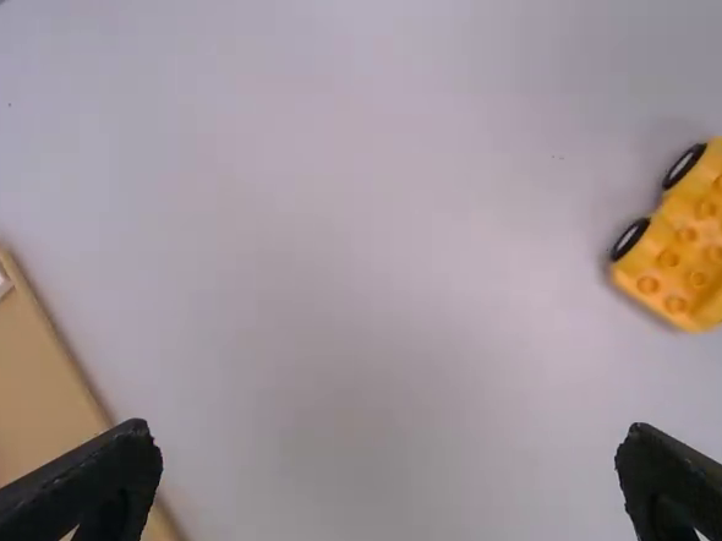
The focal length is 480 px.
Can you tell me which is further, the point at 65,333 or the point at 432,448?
the point at 65,333

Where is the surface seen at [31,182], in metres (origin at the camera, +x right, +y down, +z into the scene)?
(-0.220, -0.058, 0.328)

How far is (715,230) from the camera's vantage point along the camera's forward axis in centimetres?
23.2

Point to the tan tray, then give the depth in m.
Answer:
(31,399), 0.310 m

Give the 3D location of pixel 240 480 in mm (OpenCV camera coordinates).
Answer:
(-72, 125, 286)

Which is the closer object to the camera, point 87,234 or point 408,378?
point 408,378

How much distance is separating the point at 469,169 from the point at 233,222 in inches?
5.79

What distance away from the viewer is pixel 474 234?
0.274 metres

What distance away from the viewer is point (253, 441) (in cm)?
28.6

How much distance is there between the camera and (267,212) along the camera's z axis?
297 mm

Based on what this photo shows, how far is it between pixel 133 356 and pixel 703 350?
332 millimetres

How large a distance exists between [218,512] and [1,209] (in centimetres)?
24.6

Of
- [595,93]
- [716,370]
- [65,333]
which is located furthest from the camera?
[65,333]

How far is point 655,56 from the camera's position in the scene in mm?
264

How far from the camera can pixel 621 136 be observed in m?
0.264

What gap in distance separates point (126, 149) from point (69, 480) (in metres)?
0.291

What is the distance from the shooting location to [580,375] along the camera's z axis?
0.257m

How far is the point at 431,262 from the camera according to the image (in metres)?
0.277
